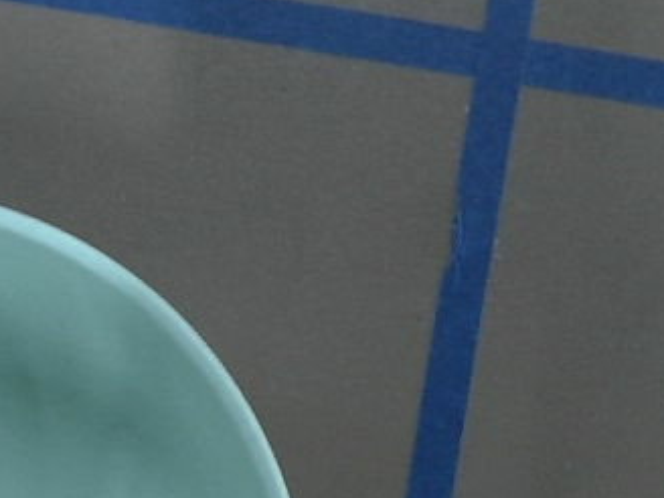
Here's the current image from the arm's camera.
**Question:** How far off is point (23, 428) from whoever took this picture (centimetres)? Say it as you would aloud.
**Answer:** Nineteen centimetres.

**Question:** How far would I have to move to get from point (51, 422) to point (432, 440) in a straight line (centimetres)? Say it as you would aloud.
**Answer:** Eight centimetres.

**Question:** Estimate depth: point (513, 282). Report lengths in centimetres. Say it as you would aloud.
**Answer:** Twenty-one centimetres.

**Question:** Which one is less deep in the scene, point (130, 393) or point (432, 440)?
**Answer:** Point (130, 393).

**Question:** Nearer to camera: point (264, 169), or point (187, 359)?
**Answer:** Point (187, 359).

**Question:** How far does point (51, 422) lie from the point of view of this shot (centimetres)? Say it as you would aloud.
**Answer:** Nineteen centimetres.

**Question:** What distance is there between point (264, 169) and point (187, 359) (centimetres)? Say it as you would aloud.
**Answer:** Seven centimetres.

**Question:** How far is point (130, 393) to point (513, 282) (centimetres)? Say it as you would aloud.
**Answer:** Nine centimetres.

